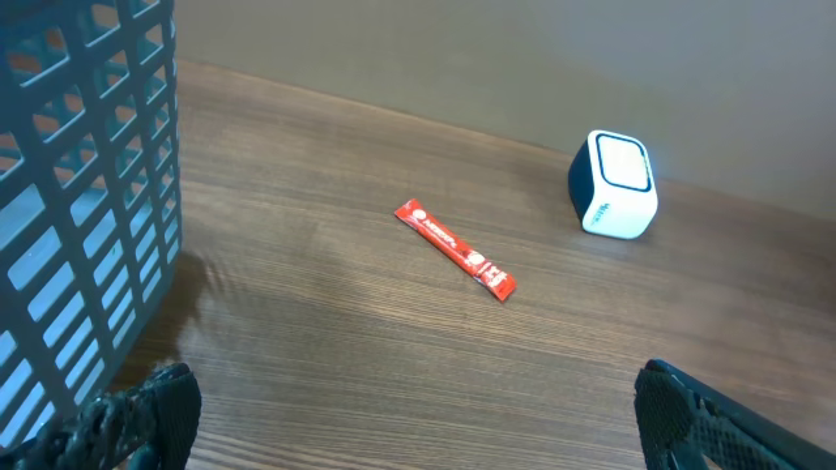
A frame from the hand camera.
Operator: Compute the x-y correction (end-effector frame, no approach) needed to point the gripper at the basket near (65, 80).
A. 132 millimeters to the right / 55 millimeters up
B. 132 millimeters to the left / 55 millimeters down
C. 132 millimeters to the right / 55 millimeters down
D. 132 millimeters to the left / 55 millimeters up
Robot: D
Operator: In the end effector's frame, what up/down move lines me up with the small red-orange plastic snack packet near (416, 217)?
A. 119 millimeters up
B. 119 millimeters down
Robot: B
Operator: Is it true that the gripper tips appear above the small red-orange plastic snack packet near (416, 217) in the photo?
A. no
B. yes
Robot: A
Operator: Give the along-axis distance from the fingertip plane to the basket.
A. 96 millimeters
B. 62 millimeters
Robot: A
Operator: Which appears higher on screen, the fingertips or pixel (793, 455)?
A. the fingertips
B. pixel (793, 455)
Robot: A
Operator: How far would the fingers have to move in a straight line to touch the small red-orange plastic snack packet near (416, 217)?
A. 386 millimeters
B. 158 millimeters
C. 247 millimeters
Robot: A
